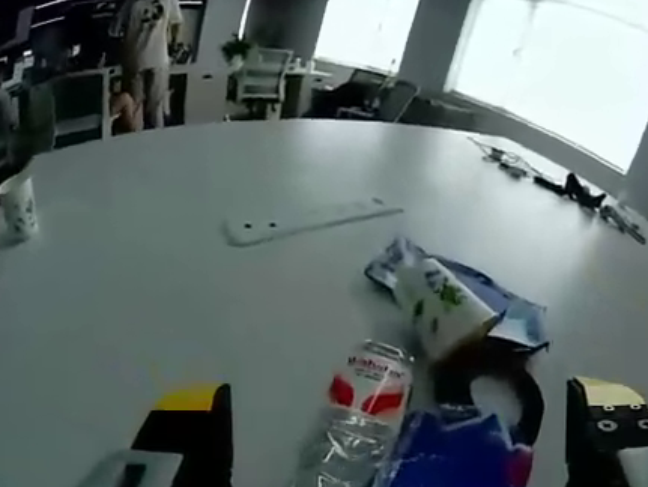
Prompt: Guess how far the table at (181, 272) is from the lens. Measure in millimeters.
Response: The depth is 321mm.

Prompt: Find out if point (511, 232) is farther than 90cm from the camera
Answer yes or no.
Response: No

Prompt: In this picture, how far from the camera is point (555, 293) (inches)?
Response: The camera is 14.7in from point (555, 293).

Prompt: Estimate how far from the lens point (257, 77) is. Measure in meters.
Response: Maybe 2.738m.

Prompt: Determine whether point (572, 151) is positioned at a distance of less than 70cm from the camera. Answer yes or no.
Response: No

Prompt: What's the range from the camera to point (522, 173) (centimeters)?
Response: Approximately 93.5cm.

